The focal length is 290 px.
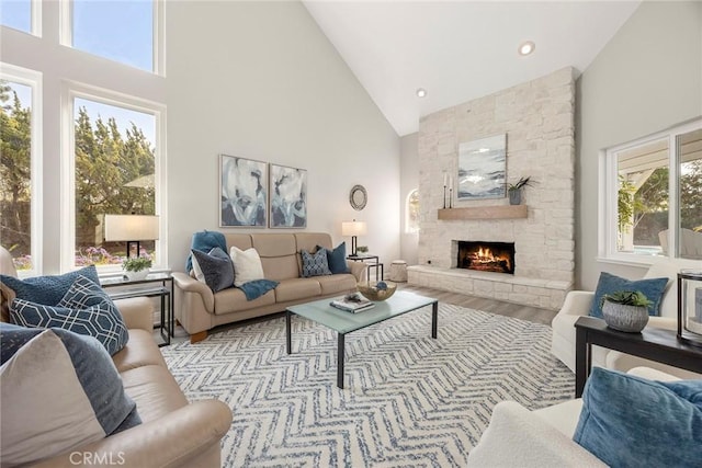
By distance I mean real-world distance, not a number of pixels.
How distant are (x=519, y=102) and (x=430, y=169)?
169 cm

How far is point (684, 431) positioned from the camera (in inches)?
23.4

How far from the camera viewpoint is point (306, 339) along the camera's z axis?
283cm

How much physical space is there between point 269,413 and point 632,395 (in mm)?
1699

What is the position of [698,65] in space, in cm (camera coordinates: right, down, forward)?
(314, -153, 265)

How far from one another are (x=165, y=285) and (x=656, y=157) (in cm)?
557

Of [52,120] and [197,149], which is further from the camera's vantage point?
[197,149]

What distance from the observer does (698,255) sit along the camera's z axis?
2.76 m

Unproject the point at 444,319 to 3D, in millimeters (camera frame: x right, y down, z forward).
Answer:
(1082, 987, 3387)

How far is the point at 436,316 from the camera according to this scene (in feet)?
9.25

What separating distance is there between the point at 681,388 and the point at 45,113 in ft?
14.1

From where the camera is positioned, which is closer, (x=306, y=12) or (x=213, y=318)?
(x=213, y=318)

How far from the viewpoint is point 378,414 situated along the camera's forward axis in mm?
1727

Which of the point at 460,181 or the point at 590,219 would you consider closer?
the point at 590,219

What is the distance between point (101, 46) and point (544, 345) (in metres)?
5.17

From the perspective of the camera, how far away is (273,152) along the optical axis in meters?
4.24

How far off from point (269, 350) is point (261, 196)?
224 centimetres

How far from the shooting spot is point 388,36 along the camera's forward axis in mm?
4406

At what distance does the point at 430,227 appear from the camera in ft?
18.0

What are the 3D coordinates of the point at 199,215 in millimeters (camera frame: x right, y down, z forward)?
(-1855, -228, 3586)

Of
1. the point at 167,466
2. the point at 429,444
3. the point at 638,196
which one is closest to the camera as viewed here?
the point at 167,466

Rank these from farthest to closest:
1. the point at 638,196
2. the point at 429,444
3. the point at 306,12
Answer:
the point at 306,12, the point at 638,196, the point at 429,444

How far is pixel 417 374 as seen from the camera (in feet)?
7.16
